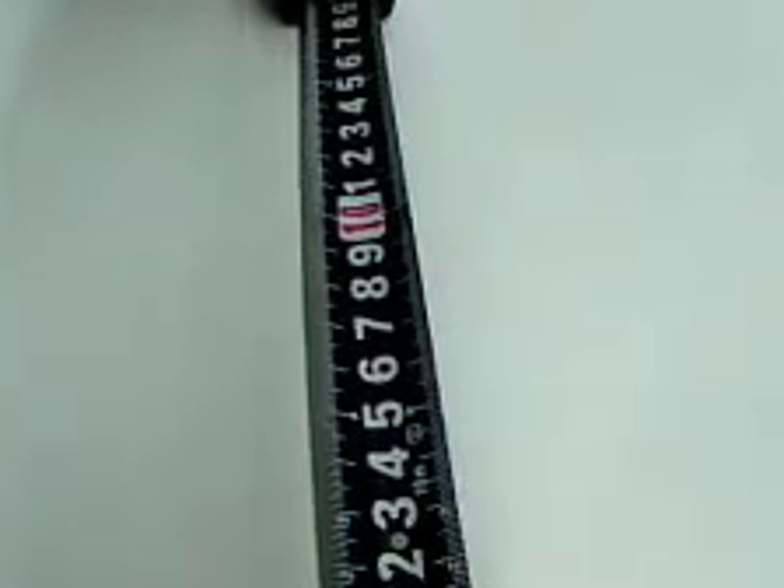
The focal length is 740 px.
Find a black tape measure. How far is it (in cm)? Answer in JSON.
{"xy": [393, 554], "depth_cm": 12.3}
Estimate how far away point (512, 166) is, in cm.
19.8
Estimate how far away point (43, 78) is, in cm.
22.1
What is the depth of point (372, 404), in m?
0.140
